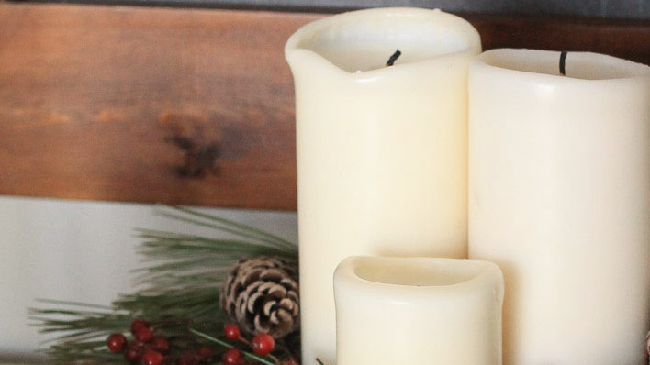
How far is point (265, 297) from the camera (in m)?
0.597
